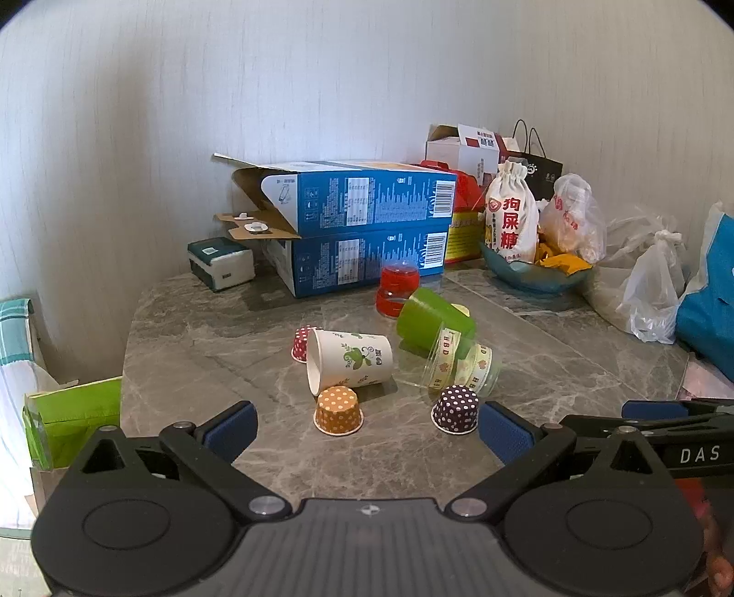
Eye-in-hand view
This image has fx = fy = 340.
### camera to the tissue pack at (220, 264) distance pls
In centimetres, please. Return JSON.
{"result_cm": 55.8}

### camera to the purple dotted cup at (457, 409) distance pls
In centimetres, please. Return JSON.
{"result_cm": 30.9}

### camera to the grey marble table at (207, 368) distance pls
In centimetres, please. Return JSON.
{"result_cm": 39.0}

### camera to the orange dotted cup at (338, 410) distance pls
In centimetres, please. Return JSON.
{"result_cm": 30.6}

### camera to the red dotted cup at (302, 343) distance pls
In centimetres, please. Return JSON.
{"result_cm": 40.5}

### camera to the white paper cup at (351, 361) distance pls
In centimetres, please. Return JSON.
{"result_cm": 33.7}

